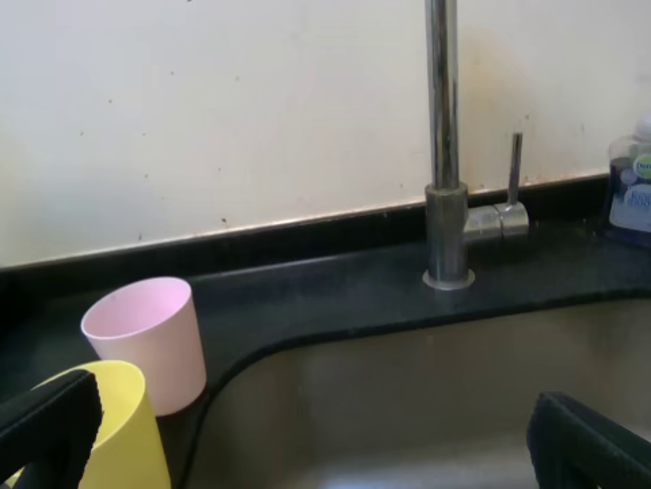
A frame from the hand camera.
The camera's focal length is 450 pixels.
If this picture were rotated 90 degrees counterclockwise, which of the pink cup or the chrome tap would be further left? the chrome tap
If I crop the image to keep only what lies right of the gripper, will the pink cup still be in the crop? no
If you rotated this photo by 180 degrees, would the pink cup be the lower of the two, compared with the chrome tap? no
From the point of view of a person staring straight into this camera, is the pink cup toward their left or right? right
